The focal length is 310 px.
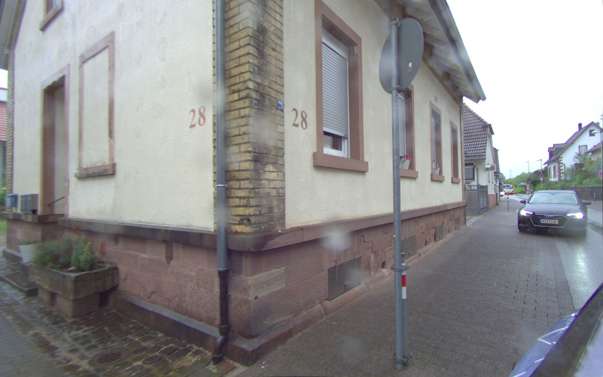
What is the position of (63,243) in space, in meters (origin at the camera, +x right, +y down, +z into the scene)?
(-3.51, 0.85, 4.68)

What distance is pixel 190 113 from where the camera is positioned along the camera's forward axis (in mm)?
3465

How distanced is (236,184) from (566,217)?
37.2 feet

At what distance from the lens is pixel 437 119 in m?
9.33

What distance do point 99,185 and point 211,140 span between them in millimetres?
2892

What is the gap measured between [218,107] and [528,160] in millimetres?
96735

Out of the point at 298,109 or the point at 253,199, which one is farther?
the point at 298,109

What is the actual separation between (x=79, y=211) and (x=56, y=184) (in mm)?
2009

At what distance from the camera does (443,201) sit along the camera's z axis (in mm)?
9167

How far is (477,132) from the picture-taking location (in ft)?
77.6

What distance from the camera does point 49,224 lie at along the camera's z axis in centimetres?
661

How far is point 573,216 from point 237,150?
1142 cm

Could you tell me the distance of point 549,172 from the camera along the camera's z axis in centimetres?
6137

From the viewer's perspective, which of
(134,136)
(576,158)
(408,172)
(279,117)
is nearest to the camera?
(279,117)

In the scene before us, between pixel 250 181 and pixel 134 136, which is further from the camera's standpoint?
pixel 134 136

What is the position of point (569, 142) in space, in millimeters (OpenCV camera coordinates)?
(47363, -7135, 54259)

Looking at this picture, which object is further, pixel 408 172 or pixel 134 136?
pixel 408 172

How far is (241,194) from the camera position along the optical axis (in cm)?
290

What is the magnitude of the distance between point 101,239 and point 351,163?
3.95m

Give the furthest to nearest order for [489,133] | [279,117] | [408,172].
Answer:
[489,133] > [408,172] > [279,117]

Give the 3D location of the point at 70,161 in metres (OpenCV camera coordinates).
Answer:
(-4.13, -0.42, 5.66)

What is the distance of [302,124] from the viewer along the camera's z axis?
3.58m

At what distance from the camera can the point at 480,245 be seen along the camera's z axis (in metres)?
8.23
